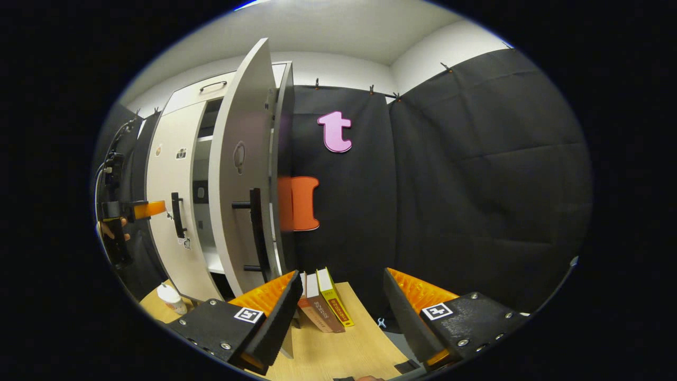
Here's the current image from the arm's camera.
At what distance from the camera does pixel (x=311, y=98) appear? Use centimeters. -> 75.3cm
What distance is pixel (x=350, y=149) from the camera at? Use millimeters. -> 820mm
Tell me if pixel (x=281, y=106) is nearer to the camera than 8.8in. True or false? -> false
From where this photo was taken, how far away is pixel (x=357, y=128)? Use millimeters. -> 833mm
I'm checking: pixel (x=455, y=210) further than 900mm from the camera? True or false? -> false
